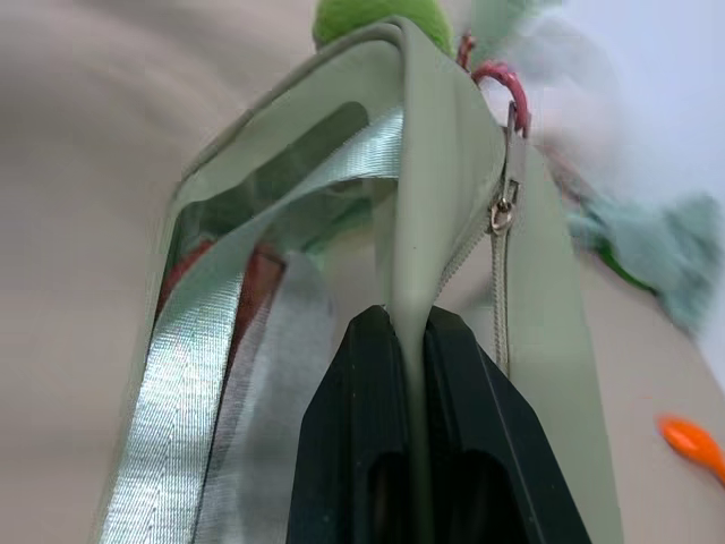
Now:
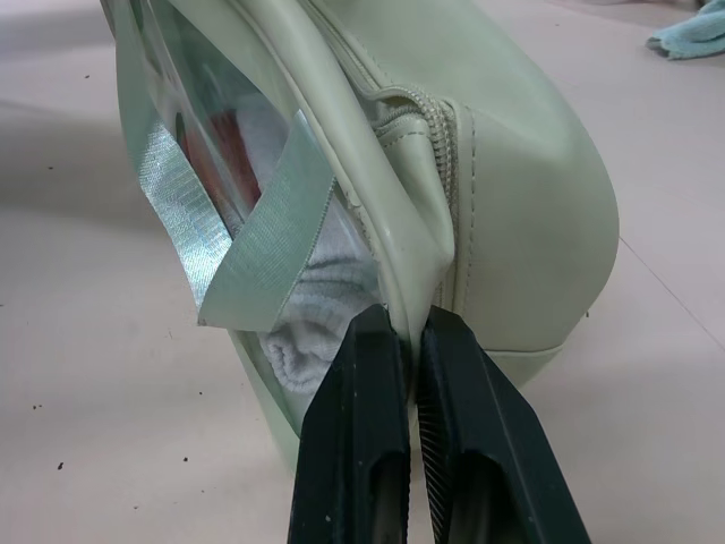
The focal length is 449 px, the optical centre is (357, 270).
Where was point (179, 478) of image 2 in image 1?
out of view
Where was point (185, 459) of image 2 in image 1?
out of view
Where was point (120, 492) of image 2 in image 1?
out of view
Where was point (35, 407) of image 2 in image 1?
out of view
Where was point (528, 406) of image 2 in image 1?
on the gripper
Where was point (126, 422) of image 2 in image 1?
out of view
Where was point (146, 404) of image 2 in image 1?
out of view
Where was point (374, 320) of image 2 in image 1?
on the gripper
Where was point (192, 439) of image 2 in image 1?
out of view
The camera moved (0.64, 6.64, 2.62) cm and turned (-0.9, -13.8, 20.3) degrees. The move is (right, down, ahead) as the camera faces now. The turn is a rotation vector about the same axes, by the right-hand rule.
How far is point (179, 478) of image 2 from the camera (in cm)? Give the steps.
Same point in image 1: out of view, so can't triangulate
Depth ≈ 18.0 cm
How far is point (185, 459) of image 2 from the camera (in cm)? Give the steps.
Same point in image 1: out of view, so can't triangulate
Depth ≈ 18.6 cm
